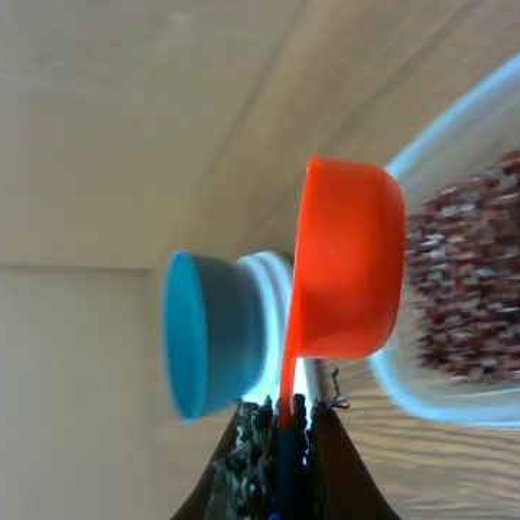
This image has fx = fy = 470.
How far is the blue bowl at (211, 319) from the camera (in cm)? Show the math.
Actual span ≈ 13.6 cm
Edge pixels: (213, 259), (213, 410)
Span in pixels = 410 - 259 = 151 px
Depth = focal length · actual span / span in pixels = 470 · 13.6 / 151 = 42.3 cm
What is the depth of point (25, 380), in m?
1.027
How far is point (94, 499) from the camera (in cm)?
104.6
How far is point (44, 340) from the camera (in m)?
1.061
